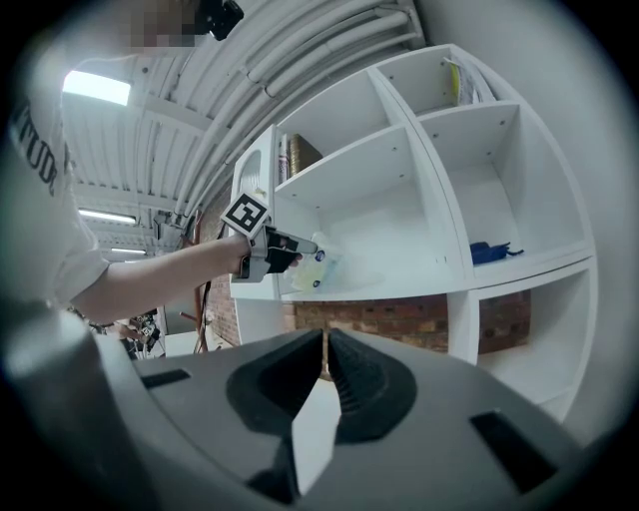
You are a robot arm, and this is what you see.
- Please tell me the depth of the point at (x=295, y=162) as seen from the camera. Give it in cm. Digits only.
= 44.6
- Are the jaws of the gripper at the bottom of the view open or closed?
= Closed, or nearly so
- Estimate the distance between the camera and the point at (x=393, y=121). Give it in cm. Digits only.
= 34.3
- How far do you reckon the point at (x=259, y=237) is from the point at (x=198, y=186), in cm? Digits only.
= 210.9
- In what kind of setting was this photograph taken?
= Indoors, beside a white shelving unit
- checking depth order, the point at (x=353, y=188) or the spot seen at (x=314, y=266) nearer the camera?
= spot seen at (x=314, y=266)
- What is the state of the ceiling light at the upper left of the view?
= The ceiling light is switched on.
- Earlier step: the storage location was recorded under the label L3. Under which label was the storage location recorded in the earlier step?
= L3
